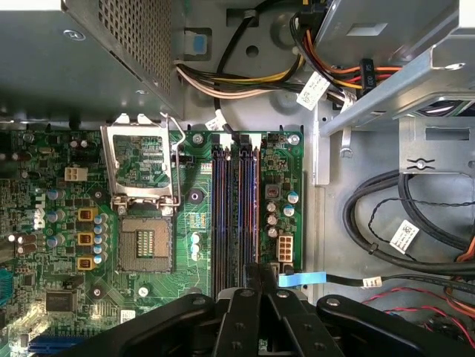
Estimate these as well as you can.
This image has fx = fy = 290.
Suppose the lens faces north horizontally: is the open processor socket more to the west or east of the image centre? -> West
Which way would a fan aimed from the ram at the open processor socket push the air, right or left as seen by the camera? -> Left
